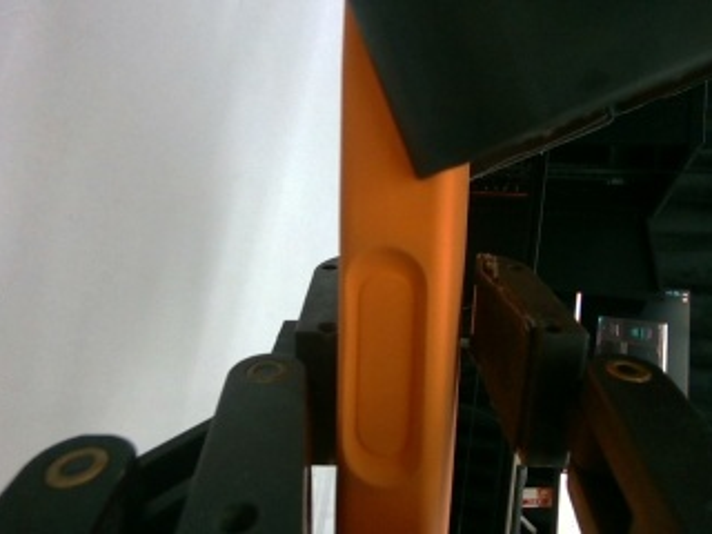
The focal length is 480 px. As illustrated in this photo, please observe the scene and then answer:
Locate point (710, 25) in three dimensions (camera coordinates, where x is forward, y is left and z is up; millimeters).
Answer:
(63, -48, 33)

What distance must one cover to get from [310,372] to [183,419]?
0.151 meters

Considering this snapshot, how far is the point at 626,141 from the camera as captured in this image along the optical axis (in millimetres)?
1439

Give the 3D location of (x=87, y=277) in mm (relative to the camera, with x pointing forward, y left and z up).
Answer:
(159, 87, -3)

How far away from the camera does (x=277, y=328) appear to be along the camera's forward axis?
0.269 meters

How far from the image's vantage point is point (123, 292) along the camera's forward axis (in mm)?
172

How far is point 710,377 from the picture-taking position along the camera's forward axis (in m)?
1.831

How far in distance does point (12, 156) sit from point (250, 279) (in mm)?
120

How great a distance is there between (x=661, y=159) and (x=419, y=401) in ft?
6.225

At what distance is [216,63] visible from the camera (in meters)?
0.205

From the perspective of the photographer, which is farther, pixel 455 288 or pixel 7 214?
pixel 7 214

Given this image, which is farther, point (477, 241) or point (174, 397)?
point (477, 241)

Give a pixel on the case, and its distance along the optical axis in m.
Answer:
[397,368], 0.066 m

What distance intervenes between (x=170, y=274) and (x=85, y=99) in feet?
0.226

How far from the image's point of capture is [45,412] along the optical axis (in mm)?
150

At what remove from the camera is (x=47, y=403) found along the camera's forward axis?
0.492 ft

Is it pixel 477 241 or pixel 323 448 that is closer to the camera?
pixel 323 448

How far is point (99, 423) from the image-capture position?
0.168 meters
